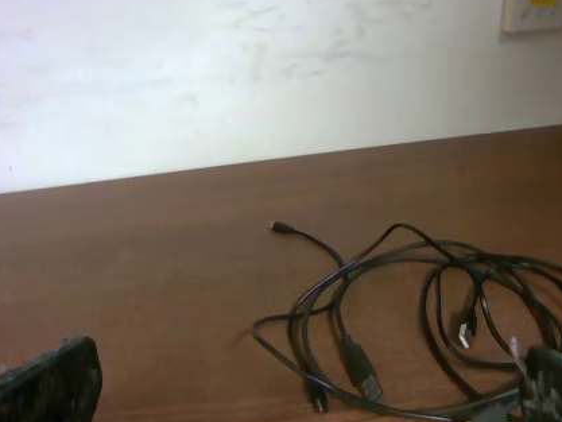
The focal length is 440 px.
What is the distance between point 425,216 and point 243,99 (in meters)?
0.289

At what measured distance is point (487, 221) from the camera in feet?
1.397

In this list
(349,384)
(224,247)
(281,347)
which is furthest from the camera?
(224,247)

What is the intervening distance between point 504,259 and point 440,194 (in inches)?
5.17

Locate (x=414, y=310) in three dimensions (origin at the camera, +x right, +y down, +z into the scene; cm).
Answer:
(10.4, 7.8, 33.5)

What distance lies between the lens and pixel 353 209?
0.481 m

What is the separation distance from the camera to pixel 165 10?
20.80 inches

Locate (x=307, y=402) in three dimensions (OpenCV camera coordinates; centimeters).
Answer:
(1.8, 12.2, 28.0)

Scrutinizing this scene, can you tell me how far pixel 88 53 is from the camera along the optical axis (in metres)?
0.552

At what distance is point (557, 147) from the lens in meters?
0.552

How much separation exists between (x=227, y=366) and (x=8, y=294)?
0.245m

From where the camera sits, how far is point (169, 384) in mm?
308

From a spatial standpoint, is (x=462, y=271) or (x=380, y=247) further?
(x=380, y=247)

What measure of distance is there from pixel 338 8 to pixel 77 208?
1.355 ft

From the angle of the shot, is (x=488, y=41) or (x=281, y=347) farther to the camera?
(x=488, y=41)

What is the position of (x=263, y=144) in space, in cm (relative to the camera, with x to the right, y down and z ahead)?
(-2.4, -9.3, 62.0)

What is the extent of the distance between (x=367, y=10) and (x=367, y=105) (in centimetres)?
12.3

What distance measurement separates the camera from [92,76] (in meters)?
0.565

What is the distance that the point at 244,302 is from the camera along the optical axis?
0.371 metres

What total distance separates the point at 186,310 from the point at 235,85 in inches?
12.64

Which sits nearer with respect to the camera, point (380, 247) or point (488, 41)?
point (380, 247)

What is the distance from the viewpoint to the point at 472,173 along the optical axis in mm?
518

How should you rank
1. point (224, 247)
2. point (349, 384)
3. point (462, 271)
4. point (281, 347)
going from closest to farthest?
1. point (349, 384)
2. point (281, 347)
3. point (462, 271)
4. point (224, 247)
